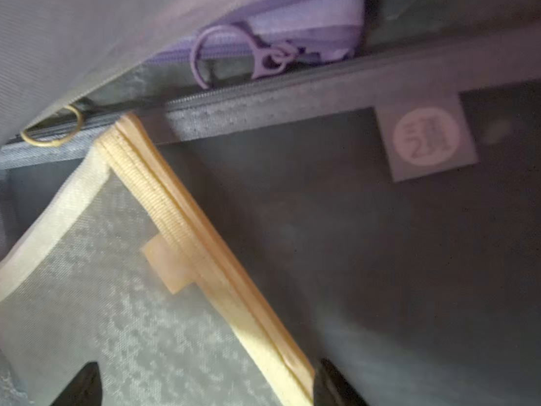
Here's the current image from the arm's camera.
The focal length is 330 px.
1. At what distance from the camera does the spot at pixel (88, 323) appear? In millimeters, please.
128 millimeters
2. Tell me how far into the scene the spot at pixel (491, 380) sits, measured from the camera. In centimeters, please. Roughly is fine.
12 centimeters
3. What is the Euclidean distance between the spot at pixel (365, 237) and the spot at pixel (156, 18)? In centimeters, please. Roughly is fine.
9 centimeters
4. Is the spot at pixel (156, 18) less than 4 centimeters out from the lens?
No
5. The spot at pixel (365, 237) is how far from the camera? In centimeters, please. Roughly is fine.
12 centimeters
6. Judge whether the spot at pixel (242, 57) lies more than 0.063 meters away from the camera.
Yes
